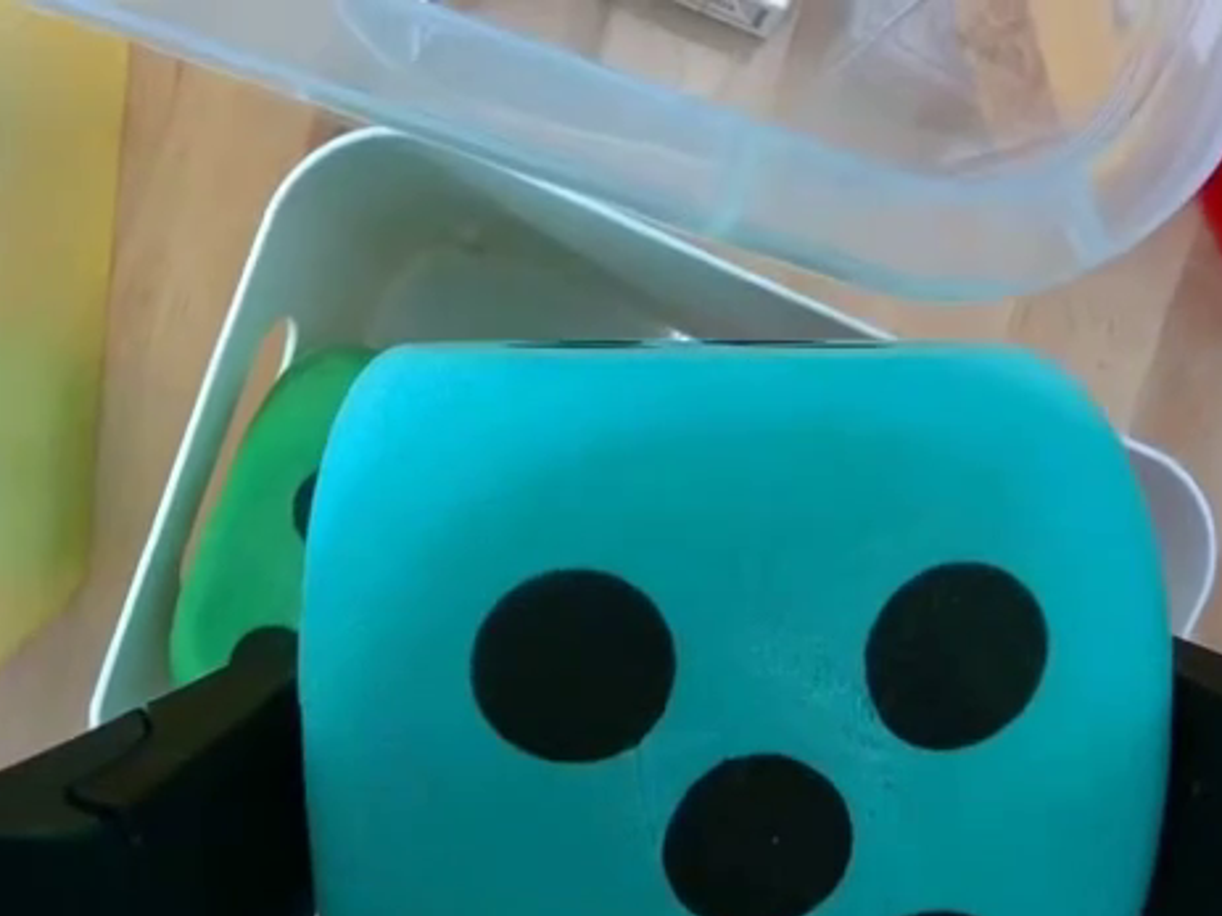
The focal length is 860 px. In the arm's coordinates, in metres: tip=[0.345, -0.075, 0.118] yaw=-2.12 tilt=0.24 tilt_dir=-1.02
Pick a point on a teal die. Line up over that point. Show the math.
Teal die: pixel (737, 661)
Going straight down, the gripper lands at: (709, 631)
Gap right in the picture ≈ -0.005 m (measured parallel to the ground, though from here the point appears right of the landing spot)
Gap up in the picture ≈ 0.009 m (measured parallel to the ground, though from here the point appears below the landing spot)
Picture right, in the arm's axes = (cos(yaw), sin(yaw)) = (cos(-2.12), sin(-2.12)) = (-0.522, -0.853)
Picture up, in the arm's axes = (-sin(yaw), cos(yaw)) = (0.853, -0.522)
Move = gap right × picture right + gap up × picture up = -0.005 × (-0.522, -0.853) + 0.009 × (0.853, -0.522) = (0.010, 0.000) m
Goal = tip + move = (0.345, -0.075) + (0.010, 0.000) = (0.355, -0.075) m
Distance to move = √(0.010² + 0.000²) = 0.010 m
Lined up before moving (within 0.02 m)? 0.010 < 0.02, so yes
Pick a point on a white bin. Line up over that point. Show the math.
White bin: pixel (307, 238)
Going straight down, the gripper lands at: (709, 631)
Gap right in the picture ≈ -0.064 m
Gap up in the picture ≈ 0.057 m
Picture right, in the arm's axes = (cos(yaw), sin(yaw)) = (cos(-2.12), sin(-2.12)) = (-0.522, -0.853)
Picture up, in the arm's axes = (-sin(yaw), cos(yaw)) = (0.853, -0.522)
Move = gap right × picture right + gap up × picture up = -0.064 × (-0.522, -0.853) + 0.057 × (0.853, -0.522) = (0.082, 0.025) m
Goal = tip + move = (0.345, -0.075) + (0.082, 0.025) = (0.427, -0.050) m
Distance to move = √(0.082² + 0.025²) = 0.086 m
Lined up before moving (within 0.02 m)? 0.086 ≥ 0.02, so no
